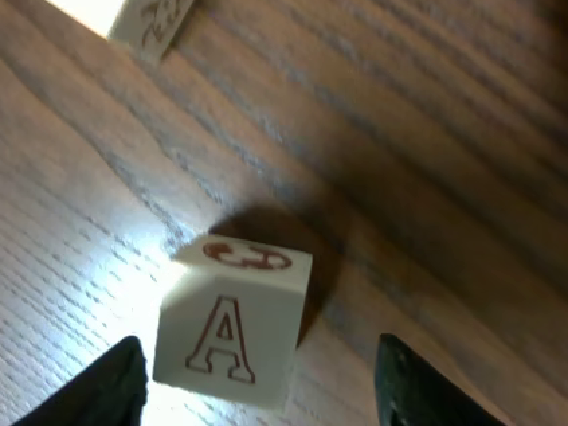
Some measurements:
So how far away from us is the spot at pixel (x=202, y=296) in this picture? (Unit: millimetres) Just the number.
90

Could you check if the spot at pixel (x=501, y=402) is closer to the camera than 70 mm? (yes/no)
No

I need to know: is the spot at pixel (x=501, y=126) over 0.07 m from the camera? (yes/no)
Yes

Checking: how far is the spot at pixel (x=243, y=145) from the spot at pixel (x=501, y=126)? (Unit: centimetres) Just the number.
6.4

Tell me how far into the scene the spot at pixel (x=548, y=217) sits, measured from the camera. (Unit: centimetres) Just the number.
11.2

